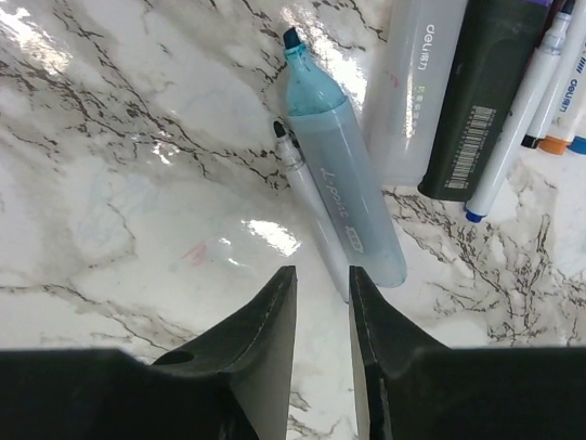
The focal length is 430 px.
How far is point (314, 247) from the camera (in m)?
0.18
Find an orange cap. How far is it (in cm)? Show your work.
Pixel: (555, 146)
Opposite edges: (541, 142), (566, 149)
Span in pixels = sqrt((566 - 541)^2 + (149 - 142)^2) = 26 px
Actual span ≈ 1.0 cm
Depth = focal length * actual span / span in pixels = 430 * 1.0 / 26 = 16.5 cm
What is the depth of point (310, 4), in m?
0.14
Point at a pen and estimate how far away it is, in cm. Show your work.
Pixel: (547, 55)
Opposite edges: (472, 221), (572, 0)
Span in pixels = sqrt((572 - 472)^2 + (221 - 0)^2) = 243 px
Actual span ≈ 8.7 cm
Depth = focal length * actual span / span in pixels = 430 * 8.7 / 243 = 15.4 cm
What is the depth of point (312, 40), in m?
0.14
